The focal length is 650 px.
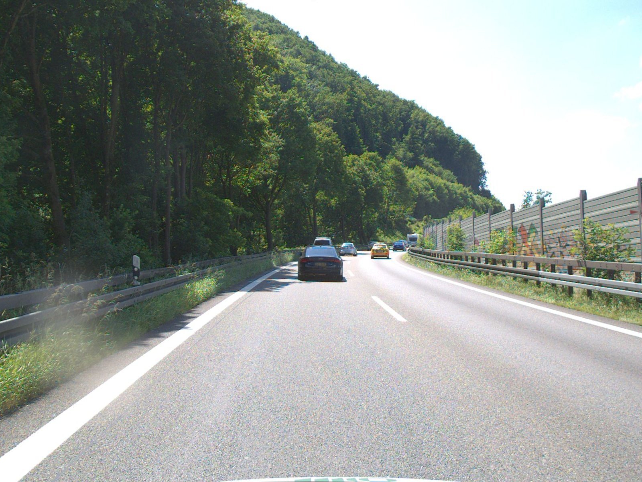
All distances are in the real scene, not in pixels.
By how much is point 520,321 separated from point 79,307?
28.3ft

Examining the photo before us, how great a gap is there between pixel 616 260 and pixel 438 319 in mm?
5815

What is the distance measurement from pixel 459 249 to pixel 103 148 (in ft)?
62.1

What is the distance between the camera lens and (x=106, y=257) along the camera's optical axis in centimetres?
1532

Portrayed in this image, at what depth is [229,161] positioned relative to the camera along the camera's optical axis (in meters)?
50.1

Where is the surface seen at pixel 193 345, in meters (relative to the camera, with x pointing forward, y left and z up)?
(9.62, 1.90, -1.48)

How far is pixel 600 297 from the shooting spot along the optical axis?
54.6 ft

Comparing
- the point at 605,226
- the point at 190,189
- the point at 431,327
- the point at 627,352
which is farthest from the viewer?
the point at 190,189

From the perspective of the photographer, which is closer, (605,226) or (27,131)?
(605,226)

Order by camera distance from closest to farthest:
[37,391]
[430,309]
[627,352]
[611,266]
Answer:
[37,391]
[627,352]
[430,309]
[611,266]

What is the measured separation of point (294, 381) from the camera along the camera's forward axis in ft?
23.9

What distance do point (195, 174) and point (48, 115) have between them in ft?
58.7

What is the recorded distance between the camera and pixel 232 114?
37.2 meters

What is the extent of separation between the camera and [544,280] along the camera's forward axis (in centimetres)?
2246

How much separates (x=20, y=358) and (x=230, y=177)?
142ft

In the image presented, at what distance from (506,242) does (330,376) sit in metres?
21.5

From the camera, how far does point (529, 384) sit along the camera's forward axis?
283 inches

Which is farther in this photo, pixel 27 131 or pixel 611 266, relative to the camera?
pixel 27 131

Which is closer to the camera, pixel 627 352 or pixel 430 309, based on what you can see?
pixel 627 352

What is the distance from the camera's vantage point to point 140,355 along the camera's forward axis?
28.0 ft

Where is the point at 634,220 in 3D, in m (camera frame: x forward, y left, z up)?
(18.75, -9.02, 0.56)

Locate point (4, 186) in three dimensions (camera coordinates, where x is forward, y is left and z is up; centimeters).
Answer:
(1873, 922, 151)

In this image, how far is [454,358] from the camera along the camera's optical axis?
8.67 m
